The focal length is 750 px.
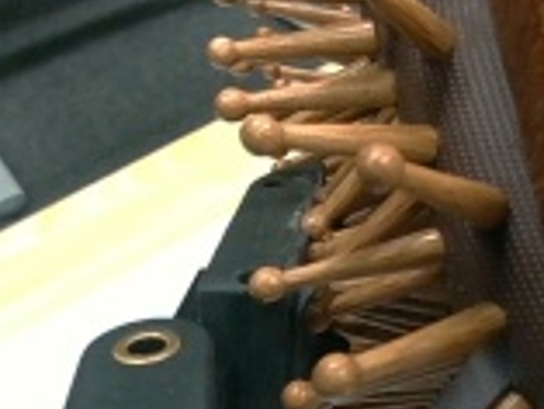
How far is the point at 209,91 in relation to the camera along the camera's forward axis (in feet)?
5.378

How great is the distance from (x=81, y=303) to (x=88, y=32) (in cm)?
156.6

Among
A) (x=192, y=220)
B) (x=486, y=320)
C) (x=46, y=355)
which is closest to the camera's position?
(x=486, y=320)

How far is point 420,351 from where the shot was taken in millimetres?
82

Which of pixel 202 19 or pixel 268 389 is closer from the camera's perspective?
pixel 268 389

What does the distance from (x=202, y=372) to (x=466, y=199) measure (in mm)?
33

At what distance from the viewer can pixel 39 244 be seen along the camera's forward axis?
17.70 inches

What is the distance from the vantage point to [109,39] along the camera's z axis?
183.0cm

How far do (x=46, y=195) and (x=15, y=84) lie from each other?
383 mm

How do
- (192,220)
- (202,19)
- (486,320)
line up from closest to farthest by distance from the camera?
(486,320)
(192,220)
(202,19)

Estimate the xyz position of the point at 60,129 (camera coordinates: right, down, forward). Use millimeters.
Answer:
(-408, -144, 1604)

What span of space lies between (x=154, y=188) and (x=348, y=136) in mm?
388

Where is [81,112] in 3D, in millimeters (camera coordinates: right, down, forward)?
(-375, -182, 1636)

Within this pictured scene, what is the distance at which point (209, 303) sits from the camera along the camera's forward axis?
0.089 m

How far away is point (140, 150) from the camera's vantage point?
1527 millimetres

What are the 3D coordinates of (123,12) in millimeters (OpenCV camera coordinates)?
(-341, -454, 1918)

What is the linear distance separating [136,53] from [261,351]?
174.8 centimetres

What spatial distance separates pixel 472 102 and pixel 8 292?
38.2 cm

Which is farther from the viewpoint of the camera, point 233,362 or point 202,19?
point 202,19

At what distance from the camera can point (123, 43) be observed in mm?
1816

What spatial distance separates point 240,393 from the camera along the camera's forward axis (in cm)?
8.9

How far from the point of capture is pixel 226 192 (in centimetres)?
46.1

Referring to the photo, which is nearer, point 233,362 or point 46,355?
point 233,362
